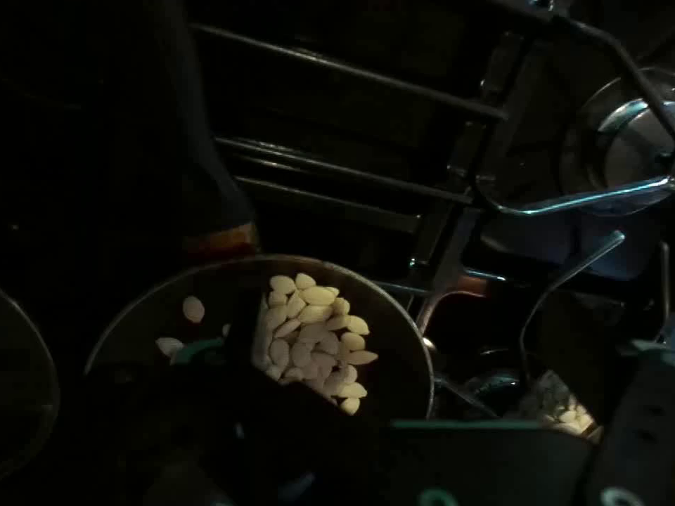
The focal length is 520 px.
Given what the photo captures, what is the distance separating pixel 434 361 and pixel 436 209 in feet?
0.444

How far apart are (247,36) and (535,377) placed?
0.312 metres

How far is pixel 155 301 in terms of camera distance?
0.910ft

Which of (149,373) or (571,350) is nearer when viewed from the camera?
(149,373)

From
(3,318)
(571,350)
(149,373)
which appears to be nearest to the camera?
(149,373)

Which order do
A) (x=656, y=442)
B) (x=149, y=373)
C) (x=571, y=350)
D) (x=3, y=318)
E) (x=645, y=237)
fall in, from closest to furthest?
(x=656, y=442) → (x=149, y=373) → (x=571, y=350) → (x=3, y=318) → (x=645, y=237)

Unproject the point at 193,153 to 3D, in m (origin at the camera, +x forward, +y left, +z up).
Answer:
(0.223, 0.064, 0.044)

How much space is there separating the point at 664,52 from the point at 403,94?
0.164 meters

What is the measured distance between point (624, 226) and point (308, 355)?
251mm

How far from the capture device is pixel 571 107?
33.8 centimetres

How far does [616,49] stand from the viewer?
1.041ft

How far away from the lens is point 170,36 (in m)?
0.196

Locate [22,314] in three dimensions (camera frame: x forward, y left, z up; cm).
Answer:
(26.2, 16.7, -3.3)

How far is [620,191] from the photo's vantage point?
35.1 centimetres

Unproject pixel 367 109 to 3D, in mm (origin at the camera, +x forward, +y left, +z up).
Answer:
(313, -18, 86)

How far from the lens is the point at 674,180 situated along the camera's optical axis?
35.6cm

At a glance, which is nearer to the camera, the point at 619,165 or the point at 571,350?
the point at 571,350

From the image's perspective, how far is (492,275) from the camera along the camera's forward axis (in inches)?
15.13

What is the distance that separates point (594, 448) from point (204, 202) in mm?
195

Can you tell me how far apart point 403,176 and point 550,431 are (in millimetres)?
253

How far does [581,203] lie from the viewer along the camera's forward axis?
35.5cm

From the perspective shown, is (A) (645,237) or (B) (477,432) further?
(A) (645,237)

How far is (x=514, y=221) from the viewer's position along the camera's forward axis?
14.59 inches
